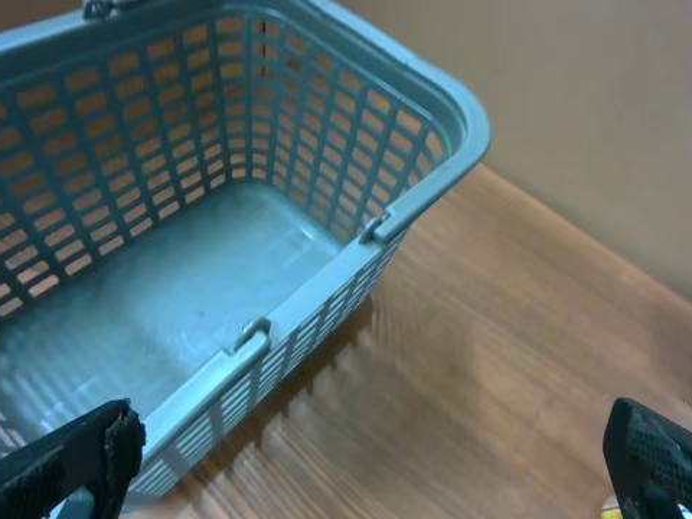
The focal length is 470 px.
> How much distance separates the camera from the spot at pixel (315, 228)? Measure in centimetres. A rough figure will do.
59 cm.
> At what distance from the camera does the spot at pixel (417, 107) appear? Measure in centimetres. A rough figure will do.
40 cm.
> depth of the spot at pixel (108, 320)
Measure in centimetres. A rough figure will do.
49 cm.
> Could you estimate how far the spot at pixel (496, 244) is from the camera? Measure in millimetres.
665 mm.
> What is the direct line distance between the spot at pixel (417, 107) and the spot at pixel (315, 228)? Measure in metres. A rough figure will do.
0.23 m.
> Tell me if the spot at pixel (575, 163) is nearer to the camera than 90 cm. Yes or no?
Yes.
